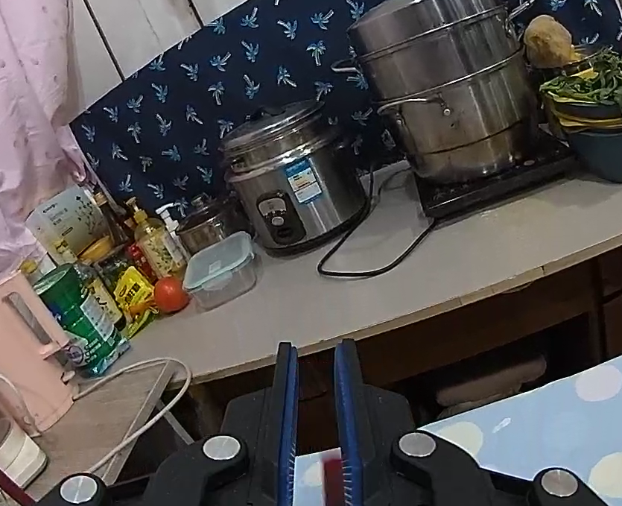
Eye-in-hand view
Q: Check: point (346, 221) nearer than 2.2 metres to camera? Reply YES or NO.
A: YES
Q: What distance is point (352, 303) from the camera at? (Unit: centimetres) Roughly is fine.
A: Somewhere near 66 centimetres.
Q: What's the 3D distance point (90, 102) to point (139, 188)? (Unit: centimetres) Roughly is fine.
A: Close to 32 centimetres.
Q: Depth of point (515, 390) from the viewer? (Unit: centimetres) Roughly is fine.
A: Its depth is about 101 centimetres.
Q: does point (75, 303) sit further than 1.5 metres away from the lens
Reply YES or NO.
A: NO
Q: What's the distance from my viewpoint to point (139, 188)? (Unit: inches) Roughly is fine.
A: 48 inches, roughly.
